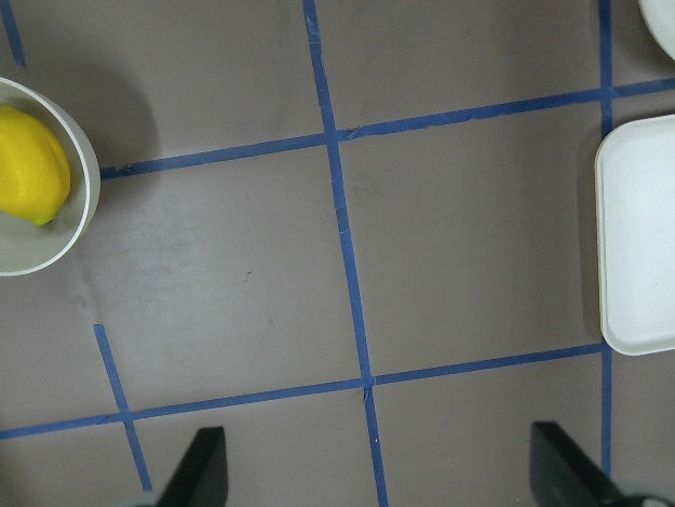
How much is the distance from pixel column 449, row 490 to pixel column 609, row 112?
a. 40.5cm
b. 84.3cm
a.
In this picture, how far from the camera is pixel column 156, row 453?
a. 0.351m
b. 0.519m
b.
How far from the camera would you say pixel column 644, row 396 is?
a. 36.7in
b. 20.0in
b.
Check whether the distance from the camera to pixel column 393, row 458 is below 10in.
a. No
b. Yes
a.
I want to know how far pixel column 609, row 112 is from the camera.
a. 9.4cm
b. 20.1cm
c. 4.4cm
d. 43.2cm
d.
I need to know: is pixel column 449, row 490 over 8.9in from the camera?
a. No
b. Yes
b.
